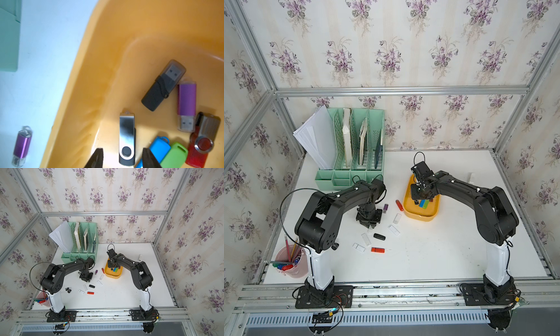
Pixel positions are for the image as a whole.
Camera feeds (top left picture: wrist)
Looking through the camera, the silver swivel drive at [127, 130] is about 12.4 cm away.
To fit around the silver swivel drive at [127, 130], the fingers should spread 1.9 cm.
